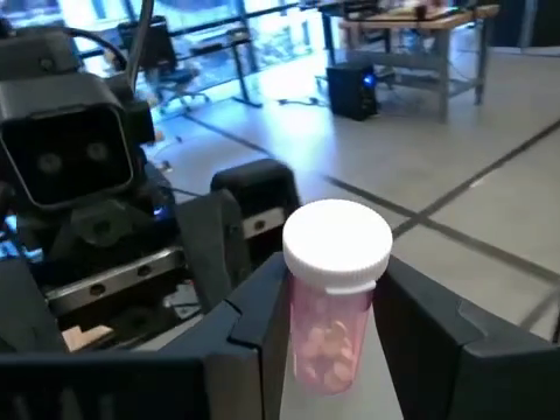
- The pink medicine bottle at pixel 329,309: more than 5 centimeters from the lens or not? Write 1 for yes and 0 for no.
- 1
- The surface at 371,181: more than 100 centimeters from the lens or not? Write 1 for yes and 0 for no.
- 1
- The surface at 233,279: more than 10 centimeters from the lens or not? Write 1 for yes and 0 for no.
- 1
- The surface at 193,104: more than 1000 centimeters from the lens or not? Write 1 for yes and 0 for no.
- 0
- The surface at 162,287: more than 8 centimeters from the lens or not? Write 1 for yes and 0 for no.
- 1
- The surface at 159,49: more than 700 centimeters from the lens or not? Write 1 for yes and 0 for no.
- 0
